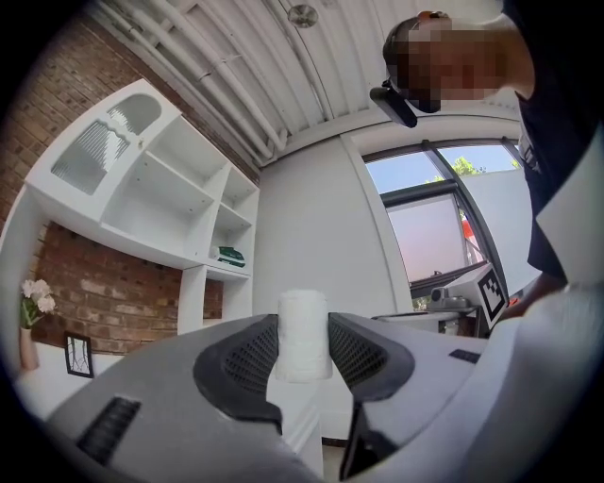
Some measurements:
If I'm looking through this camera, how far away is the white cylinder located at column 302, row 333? 99 mm
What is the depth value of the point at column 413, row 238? 1115 mm
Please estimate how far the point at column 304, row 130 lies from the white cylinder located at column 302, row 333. 2123 mm
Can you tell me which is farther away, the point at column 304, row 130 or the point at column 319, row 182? the point at column 304, row 130
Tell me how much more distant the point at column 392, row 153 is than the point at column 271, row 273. 342 mm
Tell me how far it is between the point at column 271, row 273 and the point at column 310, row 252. 368 mm
